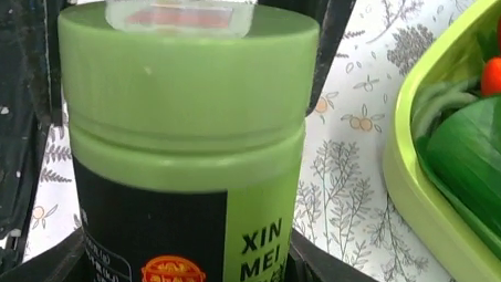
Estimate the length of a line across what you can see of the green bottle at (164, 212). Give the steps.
Real size ≈ 4.6 cm
Edges: (81, 212), (292, 212)
Apparent size = 292 − 81 = 211 px
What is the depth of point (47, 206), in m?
0.296
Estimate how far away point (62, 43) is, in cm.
8.0
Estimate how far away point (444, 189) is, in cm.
20.9
